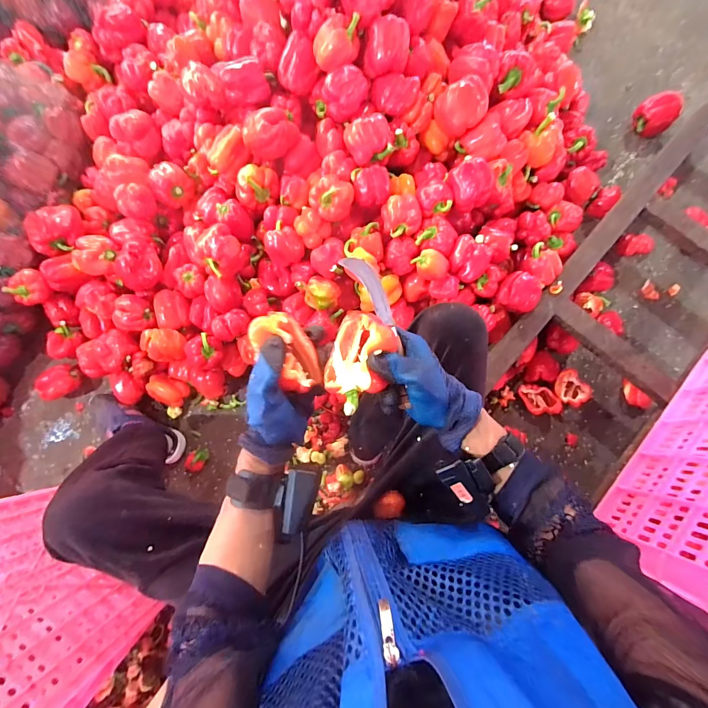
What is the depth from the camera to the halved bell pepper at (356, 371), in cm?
36.8
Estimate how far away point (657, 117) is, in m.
0.904
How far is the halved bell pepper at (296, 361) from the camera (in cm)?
39.1
